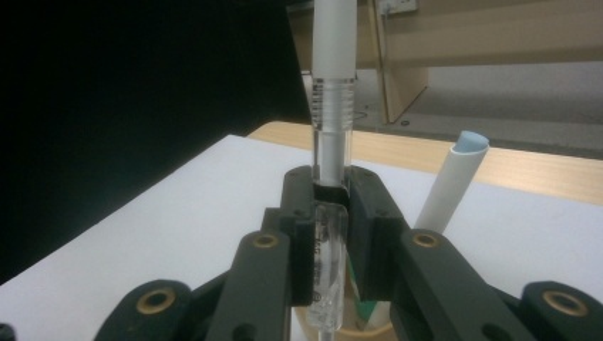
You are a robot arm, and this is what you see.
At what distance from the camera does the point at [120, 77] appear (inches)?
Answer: 36.4 inches
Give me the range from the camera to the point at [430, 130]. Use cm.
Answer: 166.9 centimetres
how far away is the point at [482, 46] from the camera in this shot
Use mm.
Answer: 1369 millimetres
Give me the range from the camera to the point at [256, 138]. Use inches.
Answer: 22.0 inches
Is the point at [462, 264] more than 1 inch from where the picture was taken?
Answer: yes
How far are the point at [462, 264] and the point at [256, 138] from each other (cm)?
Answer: 51.7 centimetres
